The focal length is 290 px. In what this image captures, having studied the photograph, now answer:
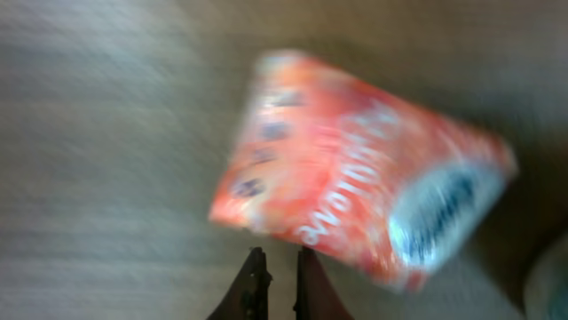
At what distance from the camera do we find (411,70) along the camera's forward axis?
98mm

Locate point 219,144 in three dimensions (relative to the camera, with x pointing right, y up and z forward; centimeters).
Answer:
(-2.4, 0.6, 10.6)

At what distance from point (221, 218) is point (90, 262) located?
61 millimetres

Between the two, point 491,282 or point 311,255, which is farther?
point 491,282

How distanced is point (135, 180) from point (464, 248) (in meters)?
0.135

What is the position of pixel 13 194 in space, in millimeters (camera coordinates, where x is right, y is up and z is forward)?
(-107, -13, 112)

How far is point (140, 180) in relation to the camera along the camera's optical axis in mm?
110

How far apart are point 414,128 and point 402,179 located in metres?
0.016

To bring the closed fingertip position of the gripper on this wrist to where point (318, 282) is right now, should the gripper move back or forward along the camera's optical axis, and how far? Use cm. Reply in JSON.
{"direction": "back", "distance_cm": 2.6}

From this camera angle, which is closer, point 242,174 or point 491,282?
point 242,174

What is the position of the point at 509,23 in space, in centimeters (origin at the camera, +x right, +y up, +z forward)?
(7.4, 4.5, 9.4)

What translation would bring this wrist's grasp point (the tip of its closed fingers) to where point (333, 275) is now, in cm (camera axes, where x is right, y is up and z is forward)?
(2.1, -1.5, 2.7)

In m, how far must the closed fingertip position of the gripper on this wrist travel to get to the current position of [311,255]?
0.013

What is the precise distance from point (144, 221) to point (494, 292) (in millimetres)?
152

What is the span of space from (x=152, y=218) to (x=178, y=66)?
0.197 feet

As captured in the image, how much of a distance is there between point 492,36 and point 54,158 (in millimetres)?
162

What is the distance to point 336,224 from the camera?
0.092 meters

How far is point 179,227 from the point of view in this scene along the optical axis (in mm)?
116

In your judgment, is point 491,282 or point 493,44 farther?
point 491,282

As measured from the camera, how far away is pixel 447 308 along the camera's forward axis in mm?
127

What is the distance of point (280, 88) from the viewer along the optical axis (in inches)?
3.55

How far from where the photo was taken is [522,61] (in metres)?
0.097

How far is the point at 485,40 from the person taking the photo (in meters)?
0.096

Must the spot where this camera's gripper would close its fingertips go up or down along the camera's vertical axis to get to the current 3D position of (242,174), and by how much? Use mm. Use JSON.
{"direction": "up", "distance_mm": 29}

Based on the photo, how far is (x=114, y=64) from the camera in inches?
3.88
